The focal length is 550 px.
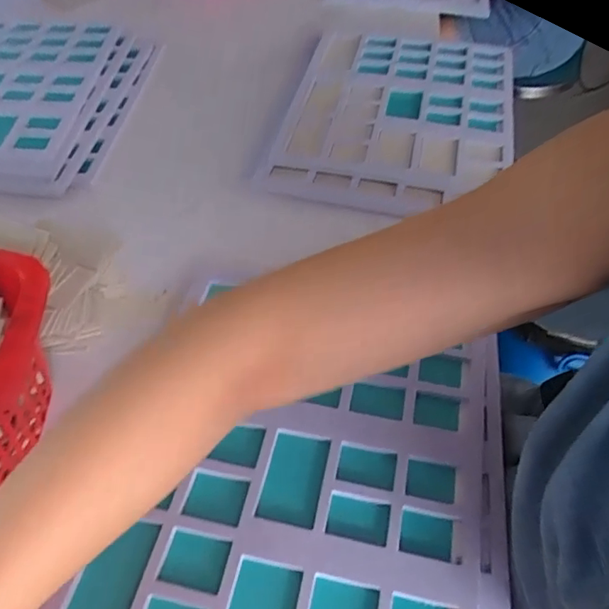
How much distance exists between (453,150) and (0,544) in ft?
2.435

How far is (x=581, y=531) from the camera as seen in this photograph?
30.4cm

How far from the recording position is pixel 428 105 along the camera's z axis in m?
0.886

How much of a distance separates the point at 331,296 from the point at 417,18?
988 mm

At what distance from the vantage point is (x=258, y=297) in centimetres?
28.7

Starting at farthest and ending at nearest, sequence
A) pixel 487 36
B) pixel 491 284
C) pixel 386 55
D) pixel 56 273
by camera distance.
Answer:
pixel 487 36 → pixel 386 55 → pixel 56 273 → pixel 491 284

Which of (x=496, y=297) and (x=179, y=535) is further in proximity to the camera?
(x=179, y=535)

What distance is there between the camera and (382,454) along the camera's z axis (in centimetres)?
53.3

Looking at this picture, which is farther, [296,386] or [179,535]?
[179,535]

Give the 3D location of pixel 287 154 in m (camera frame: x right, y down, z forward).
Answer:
(-0.026, -0.220, 0.808)

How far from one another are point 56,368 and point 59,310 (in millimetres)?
106

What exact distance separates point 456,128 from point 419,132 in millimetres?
56

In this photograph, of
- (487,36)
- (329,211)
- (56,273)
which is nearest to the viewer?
(56,273)

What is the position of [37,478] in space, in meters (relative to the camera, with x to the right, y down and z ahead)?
(-0.130, 0.085, 0.269)

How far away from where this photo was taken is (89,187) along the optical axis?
79.8 cm

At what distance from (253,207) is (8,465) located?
44.9cm

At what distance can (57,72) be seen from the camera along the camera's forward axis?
0.927m

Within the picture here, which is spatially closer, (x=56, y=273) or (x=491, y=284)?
(x=491, y=284)

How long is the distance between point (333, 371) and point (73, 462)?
0.136 meters

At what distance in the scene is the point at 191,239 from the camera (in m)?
0.823

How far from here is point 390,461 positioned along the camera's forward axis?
0.530m

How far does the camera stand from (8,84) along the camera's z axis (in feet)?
2.890

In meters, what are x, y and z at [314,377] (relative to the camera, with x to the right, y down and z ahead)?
(0.005, 0.038, 0.291)
